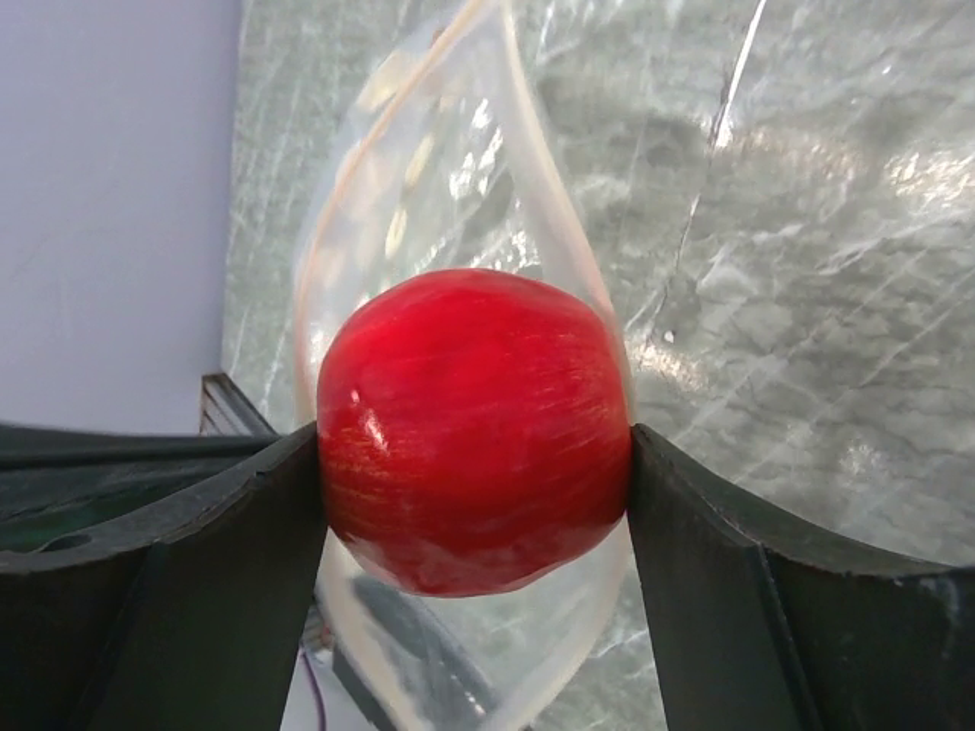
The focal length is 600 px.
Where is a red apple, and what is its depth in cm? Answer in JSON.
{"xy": [476, 425], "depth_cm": 11.4}
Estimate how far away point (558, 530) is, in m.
0.120
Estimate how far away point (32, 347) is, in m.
0.581
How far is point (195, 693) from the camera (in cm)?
8.2
